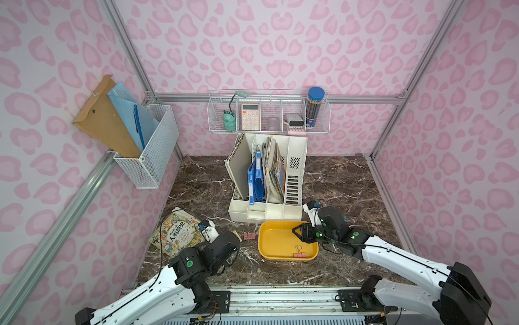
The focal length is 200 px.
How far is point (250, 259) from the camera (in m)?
0.85
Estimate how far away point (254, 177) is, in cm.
86.0
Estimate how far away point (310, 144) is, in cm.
120.4
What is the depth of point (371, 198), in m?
1.04
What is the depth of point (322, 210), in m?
0.66
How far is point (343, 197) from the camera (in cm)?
104.4
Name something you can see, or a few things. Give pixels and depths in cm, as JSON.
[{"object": "clear glass jar", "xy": [273, 124], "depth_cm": 97.2}, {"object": "white digital clock", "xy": [293, 121], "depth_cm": 90.2}, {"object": "green desk lamp", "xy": [229, 120], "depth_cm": 92.6}, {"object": "pink white calculator", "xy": [250, 116], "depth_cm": 96.8}, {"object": "grey spiral notebook", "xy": [237, 161], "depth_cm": 86.8}]
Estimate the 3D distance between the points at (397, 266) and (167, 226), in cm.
90.0
